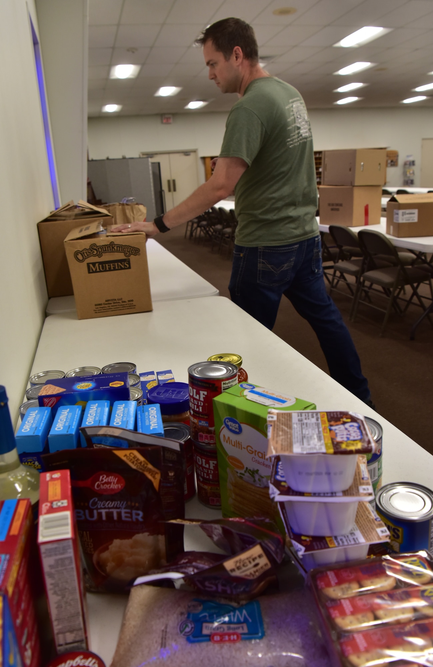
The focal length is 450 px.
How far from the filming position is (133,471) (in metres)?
0.52

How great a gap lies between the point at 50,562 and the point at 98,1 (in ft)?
19.3

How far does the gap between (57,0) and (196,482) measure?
135 inches

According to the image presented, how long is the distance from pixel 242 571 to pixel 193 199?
58.3 inches

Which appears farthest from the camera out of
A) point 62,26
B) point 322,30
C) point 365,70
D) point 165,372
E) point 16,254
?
point 365,70

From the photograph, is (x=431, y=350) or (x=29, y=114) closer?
(x=29, y=114)

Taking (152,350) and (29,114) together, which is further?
(29,114)

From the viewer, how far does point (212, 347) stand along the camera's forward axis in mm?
1303

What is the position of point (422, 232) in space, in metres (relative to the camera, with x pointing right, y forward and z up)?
(1.49, 3.25, 0.73)

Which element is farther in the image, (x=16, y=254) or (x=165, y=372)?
(x=16, y=254)

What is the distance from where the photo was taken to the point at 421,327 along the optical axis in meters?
3.74

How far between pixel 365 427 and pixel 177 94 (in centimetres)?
1100

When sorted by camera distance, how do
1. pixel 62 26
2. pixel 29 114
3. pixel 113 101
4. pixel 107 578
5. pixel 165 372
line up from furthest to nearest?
pixel 113 101 → pixel 62 26 → pixel 29 114 → pixel 165 372 → pixel 107 578

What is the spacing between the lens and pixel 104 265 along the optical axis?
159 centimetres

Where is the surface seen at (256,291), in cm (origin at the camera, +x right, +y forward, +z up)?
(17, 187, 18)

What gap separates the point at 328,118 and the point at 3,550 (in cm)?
1528

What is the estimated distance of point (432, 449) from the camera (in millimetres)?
2068

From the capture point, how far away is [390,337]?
3.54 metres

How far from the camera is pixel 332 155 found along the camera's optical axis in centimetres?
388

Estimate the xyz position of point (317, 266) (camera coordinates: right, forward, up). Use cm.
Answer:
(44, 195, 29)

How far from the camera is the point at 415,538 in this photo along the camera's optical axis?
1.81 ft

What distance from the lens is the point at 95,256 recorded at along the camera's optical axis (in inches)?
62.1

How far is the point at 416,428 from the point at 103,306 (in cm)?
167
